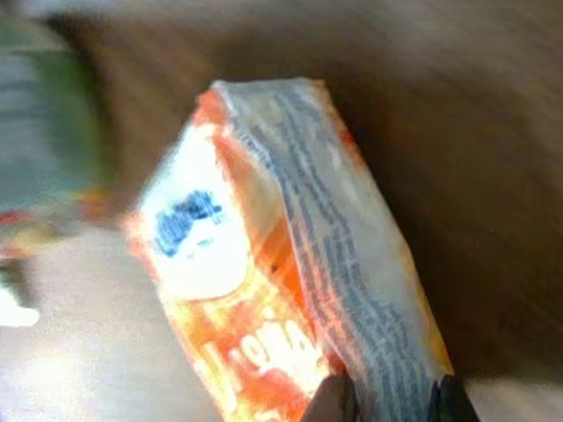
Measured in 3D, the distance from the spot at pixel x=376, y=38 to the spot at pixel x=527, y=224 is 0.043 m.
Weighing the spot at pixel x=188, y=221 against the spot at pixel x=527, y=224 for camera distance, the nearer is the spot at pixel x=527, y=224.
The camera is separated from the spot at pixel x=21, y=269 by 0.278 m.
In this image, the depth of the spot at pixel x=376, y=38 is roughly 0.100 m.
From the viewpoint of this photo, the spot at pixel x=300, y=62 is 0.115 m away.
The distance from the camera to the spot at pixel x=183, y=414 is 0.202 m.
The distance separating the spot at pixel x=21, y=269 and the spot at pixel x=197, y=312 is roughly 0.195 m.
